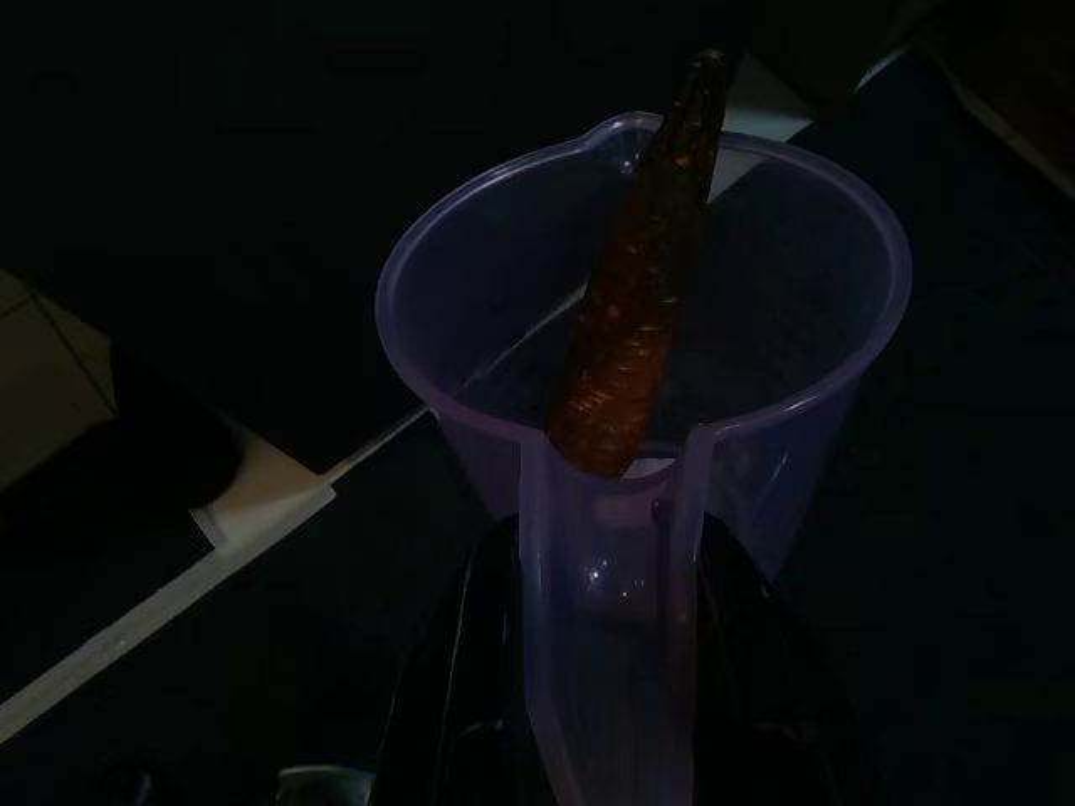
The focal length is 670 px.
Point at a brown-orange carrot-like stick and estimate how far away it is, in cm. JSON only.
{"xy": [602, 407], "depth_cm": 13.0}
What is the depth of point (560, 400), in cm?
13.9
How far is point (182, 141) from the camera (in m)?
0.246
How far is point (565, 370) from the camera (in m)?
0.139
